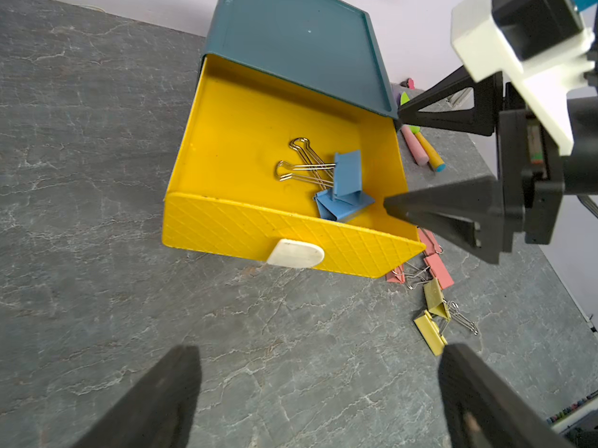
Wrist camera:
1. What's the forward offset of the yellow drawer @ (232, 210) from the fingertips along the tool axis? (Unit: cm) No need to be exact. Leave out the unit.
10
2. How far apart sideways are the gripper tips and the yellow drawer, and in what direction? (Unit: cm) No need to be exact.
5 to the left
